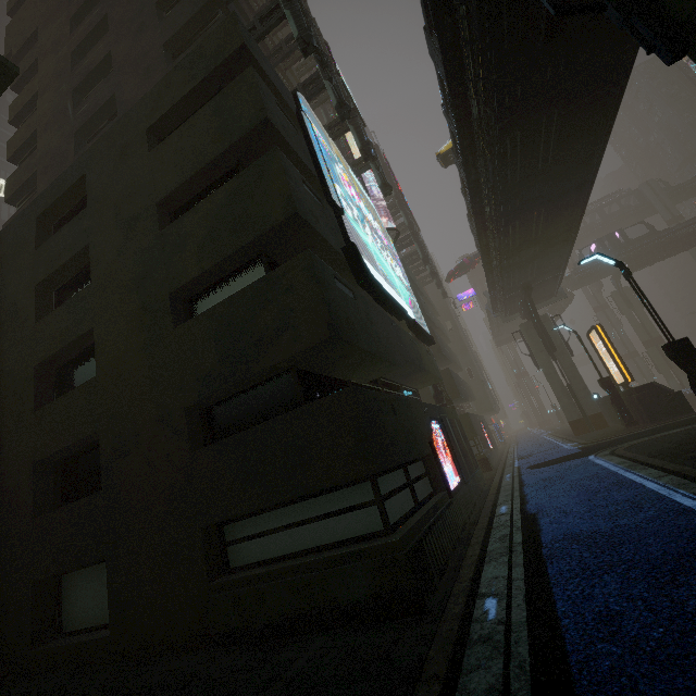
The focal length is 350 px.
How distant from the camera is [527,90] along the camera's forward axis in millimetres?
10570

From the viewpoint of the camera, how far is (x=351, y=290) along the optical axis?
29.2 feet

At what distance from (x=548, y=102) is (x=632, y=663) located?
14.0m

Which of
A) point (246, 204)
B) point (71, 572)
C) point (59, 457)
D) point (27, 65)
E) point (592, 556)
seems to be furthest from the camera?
point (27, 65)

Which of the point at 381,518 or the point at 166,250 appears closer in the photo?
the point at 381,518

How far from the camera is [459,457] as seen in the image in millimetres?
12305

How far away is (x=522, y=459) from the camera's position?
21.3 m

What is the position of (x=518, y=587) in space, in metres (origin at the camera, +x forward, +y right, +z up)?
(4.98, 2.43, -3.43)

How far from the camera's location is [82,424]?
926 centimetres

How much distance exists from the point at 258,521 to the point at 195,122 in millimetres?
10447

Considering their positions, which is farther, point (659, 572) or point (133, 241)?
point (133, 241)

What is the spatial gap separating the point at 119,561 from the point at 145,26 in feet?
67.1

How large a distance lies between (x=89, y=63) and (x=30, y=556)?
2112cm

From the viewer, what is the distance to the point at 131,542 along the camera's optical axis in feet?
25.2

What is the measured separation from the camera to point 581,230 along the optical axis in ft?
211

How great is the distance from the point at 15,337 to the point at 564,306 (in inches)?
2178

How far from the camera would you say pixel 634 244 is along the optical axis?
45062 mm

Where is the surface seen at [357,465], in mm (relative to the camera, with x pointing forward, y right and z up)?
(5816, 154, -1972)

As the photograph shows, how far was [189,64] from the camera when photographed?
10398mm

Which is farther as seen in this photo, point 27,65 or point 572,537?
point 27,65

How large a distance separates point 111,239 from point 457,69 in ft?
37.2

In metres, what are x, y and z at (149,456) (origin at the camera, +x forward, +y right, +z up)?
(7.95, -4.54, -2.47)

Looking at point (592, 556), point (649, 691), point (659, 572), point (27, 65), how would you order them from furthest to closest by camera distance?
point (27, 65) → point (592, 556) → point (659, 572) → point (649, 691)
